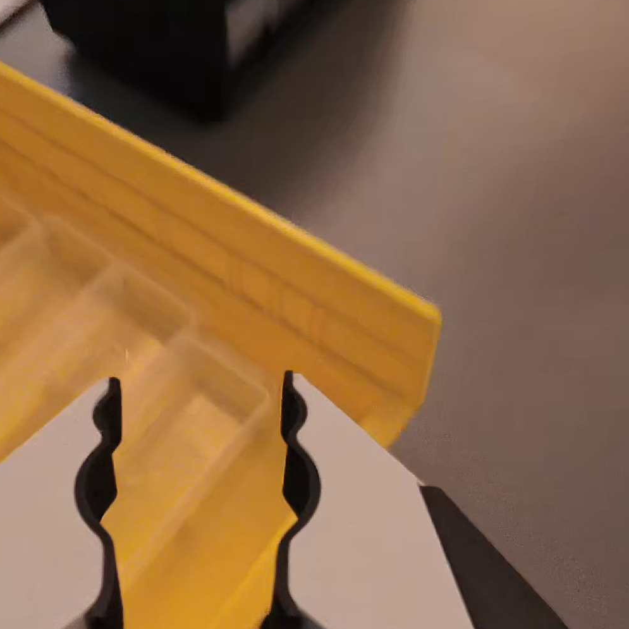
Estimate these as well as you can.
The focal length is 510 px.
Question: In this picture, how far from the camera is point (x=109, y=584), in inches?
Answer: 2.5

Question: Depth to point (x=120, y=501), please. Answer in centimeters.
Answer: 23.8

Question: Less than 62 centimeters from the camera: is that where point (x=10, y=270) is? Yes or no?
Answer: yes

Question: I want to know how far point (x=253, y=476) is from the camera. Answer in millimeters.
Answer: 255

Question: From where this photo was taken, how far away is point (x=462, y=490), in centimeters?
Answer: 26.9

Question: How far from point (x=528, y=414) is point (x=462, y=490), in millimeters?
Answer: 57

